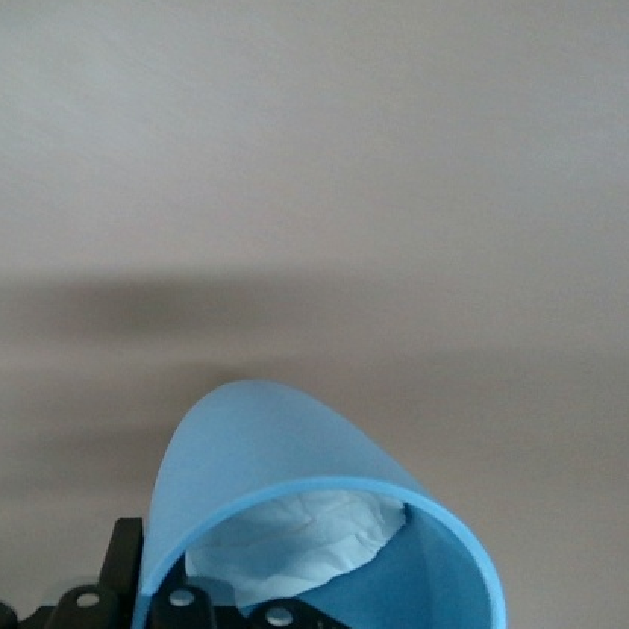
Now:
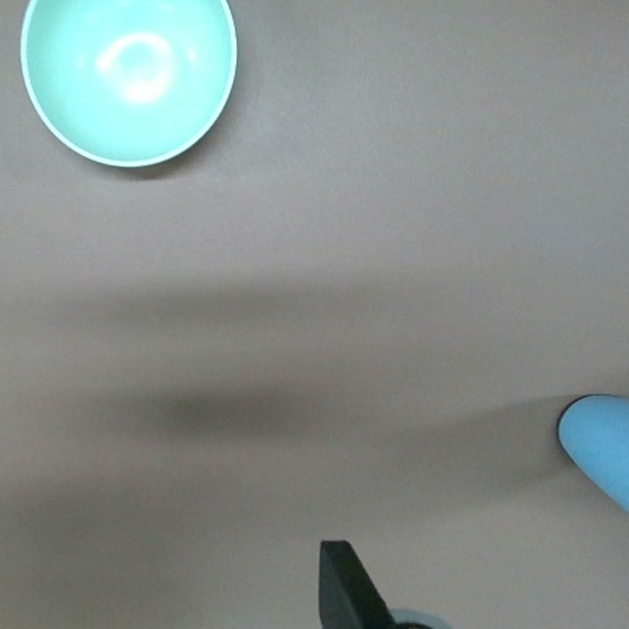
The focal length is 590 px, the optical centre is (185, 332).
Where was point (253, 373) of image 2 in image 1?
[9, 365]
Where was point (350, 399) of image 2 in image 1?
[164, 405]
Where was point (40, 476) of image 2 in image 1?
out of view
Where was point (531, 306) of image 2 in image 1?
[426, 264]
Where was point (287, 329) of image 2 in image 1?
[58, 295]
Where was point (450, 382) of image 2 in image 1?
[312, 378]
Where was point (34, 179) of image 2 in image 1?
out of view
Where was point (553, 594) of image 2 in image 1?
out of view
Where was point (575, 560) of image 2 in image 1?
hidden
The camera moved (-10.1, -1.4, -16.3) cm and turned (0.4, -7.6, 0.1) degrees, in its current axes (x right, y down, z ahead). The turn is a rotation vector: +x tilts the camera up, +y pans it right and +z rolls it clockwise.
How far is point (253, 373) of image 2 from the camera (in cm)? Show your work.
Same point in image 1: (9, 365)
Lens distortion: small
Without the rotation = (9, 365) rotated by (-0.4, 7.6, -0.1) degrees = (91, 368)
Parallax in x = 91 - 253 = -162 px
Pixels from centre = 91 - 185 = -94 px
Depth = (focal length * move right - pixels from centre * move ahead) / parallax = (590 * (-10.1) - (-94) * (-16.3)) / (-162) = (-5959 - 1532.2) / (-162) = -7491.2 / (-162) = 46.2 cm
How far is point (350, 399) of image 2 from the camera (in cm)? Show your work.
Same point in image 1: (164, 405)
Lens distortion: small
Without the rotation = (164, 405) rotated by (-0.4, 7.6, -0.1) degrees = (243, 409)
Parallax in x = 243 - 350 = -107 px
Pixels from centre = 243 - 185 = 58 px
Depth = (focal length * move right - pixels from centre * move ahead) / parallax = (590 * (-10.1) - 58 * (-16.3)) / (-107) = (-5959 - (-945.4)) / (-107) = -5013.6 / (-107) = 46.9 cm
